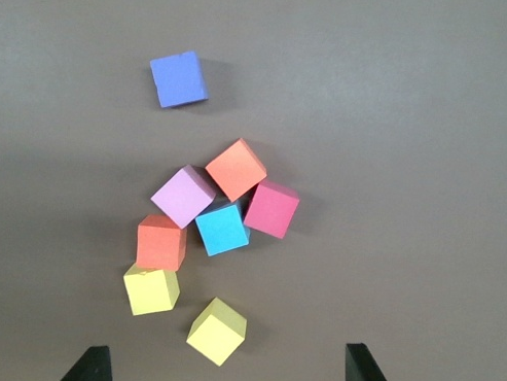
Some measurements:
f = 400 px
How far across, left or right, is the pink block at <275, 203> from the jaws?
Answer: 1.6 inches right, approximately.
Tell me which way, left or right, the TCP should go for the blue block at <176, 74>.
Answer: Left, as far as I can tell.
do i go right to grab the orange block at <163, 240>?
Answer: No
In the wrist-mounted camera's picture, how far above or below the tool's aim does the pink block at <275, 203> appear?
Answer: 0.8 inches up in the tool frame.
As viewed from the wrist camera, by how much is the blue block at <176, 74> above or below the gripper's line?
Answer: Go 7.2 inches up.
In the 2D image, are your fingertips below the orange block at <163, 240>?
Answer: Yes.
